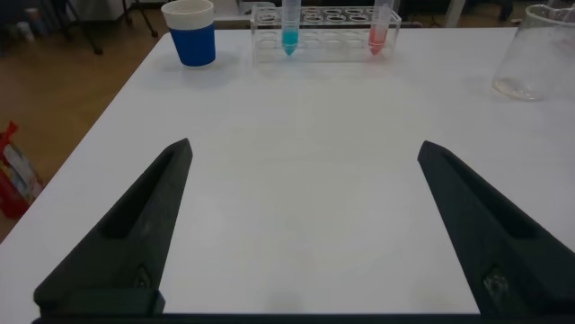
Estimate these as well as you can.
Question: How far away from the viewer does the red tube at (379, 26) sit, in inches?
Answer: Close to 18.0 inches.

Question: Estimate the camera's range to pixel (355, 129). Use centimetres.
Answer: That's 36.5 centimetres.

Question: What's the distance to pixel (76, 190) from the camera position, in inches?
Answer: I'd estimate 11.6 inches.

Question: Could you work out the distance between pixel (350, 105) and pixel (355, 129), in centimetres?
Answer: Approximately 5.3 centimetres.

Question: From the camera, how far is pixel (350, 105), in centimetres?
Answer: Looks like 40.3 centimetres.

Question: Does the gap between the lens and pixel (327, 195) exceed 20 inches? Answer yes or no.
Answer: No

